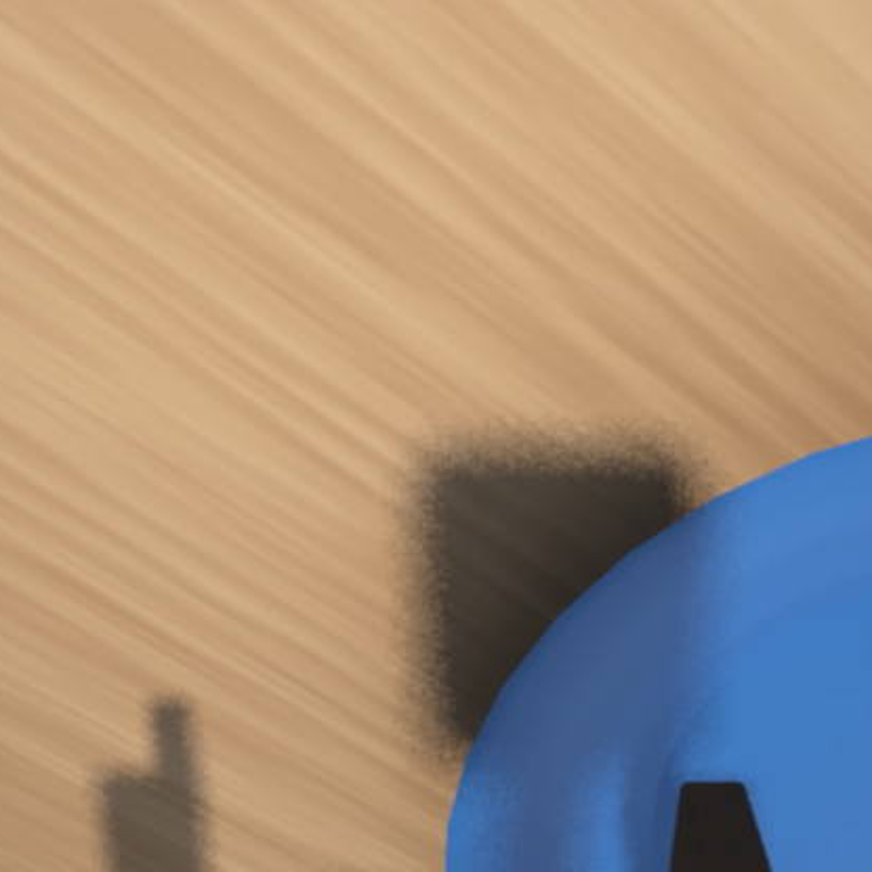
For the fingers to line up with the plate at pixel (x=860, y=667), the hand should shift 0.090 m right.
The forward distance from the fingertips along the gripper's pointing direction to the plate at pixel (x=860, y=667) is 0.087 m.
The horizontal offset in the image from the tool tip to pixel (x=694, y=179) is 0.053 m right.
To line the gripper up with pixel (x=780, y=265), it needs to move 0.068 m right.
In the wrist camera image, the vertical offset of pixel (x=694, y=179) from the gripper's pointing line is 0.050 m up.
